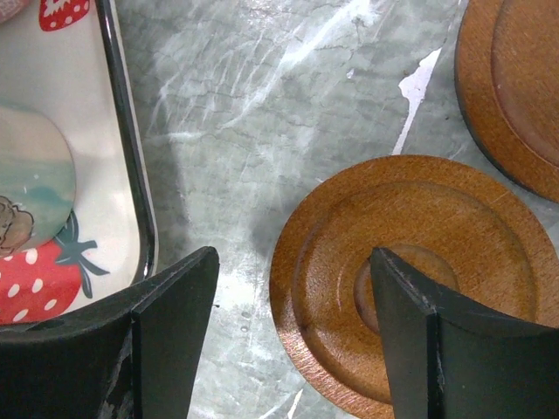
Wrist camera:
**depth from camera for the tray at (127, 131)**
approx. 16.5 centimeters

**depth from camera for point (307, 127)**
approx. 15.8 centimeters

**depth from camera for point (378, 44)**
approx. 14.5 centimeters

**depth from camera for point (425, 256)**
approx. 14.1 centimeters

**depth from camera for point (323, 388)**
approx. 15.6 centimeters

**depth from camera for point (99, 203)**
approx. 19.0 centimeters

